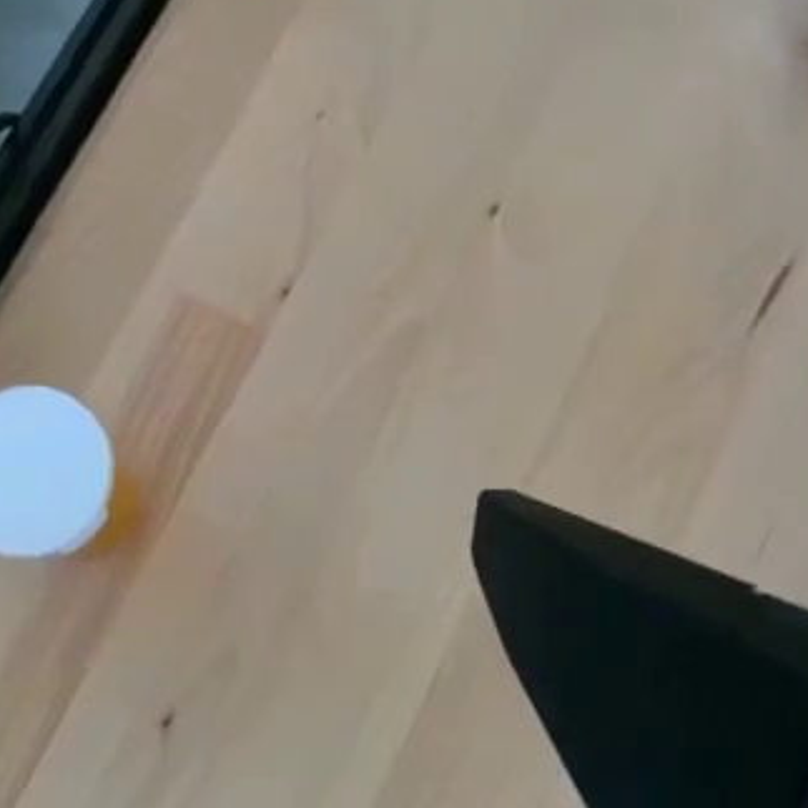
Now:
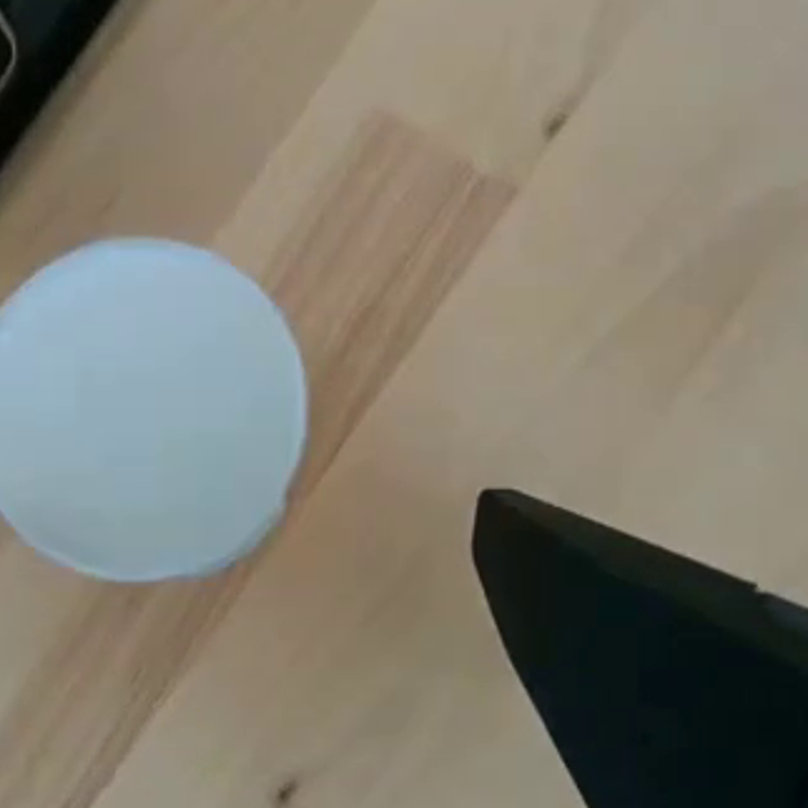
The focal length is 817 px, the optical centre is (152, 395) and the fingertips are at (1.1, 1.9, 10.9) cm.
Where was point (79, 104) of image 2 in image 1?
[0, 314]
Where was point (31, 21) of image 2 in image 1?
out of view
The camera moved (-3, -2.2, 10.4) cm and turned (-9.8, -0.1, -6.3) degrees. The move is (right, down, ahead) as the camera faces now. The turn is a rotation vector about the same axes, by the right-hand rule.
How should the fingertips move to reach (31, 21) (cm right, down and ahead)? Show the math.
In image 1: out of view, so can't triangulate
Estimated depth ≈ 17.4 cm
Right of the camera = (x - centre x) × depth / focal length = (31 - 152) × 17.4 / 817 = -2.6 cm
Down from the camera = (y - centre y) × depth / focal length = (21 - 395) × 17.4 / 817 = -8.0 cm
Offset = (right, down, depth) - fingertips = (-2.6, -8.0, 17.4) - (1.1, 1.9, 10.9) = (-3.7, -9.9, 6.5) cm
Would the fingertips close on that exact spot? no
